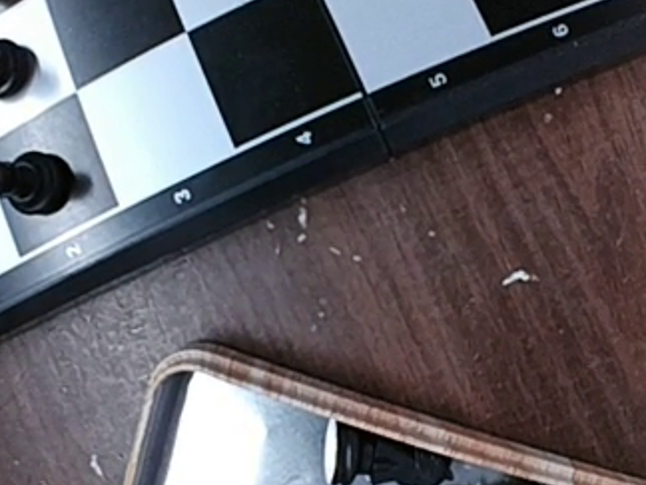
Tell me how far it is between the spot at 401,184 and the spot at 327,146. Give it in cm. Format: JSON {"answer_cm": 2.4}
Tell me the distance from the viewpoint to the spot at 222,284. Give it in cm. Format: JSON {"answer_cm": 17.3}
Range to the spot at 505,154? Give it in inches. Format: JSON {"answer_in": 6.4}
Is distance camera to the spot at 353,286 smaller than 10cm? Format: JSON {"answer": false}
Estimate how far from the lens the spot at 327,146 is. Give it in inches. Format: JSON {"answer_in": 6.0}
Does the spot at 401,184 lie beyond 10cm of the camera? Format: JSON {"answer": true}
